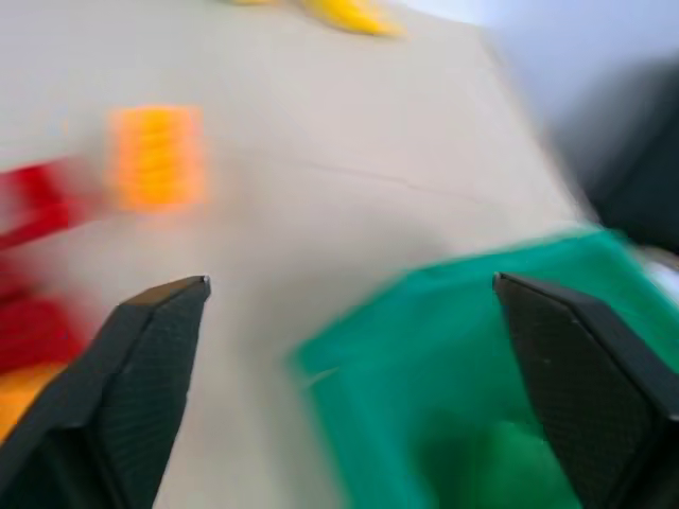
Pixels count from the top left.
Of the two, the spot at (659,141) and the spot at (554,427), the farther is the spot at (659,141).
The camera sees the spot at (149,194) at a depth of 24.0 centimeters.
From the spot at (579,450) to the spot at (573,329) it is 2.1 centimeters.
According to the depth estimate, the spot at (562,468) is 7.3 centimeters from the camera.
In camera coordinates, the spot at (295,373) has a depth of 21.0 centimeters.
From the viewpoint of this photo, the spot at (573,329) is 7.1 centimeters away.
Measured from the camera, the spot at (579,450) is 7.1 centimeters away.
